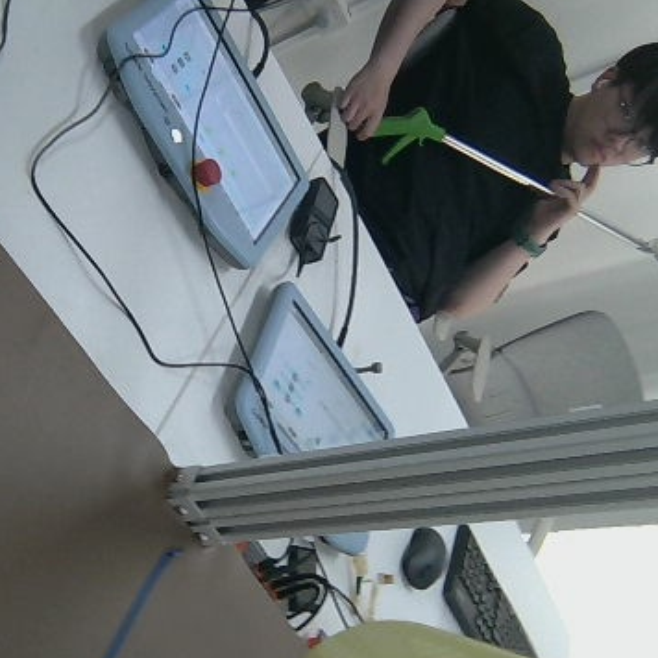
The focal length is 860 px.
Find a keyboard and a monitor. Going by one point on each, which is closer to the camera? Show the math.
Keyboard: at (475, 599), depth ≈ 135.1 cm
Monitor: at (246, 174), depth ≈ 99.3 cm
Depths: 99.3 < 135.1
Closer to the camera: monitor
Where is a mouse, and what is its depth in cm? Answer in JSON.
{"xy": [424, 562], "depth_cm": 120.2}
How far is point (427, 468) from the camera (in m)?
0.54
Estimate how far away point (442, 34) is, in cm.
160.4
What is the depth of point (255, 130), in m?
1.02
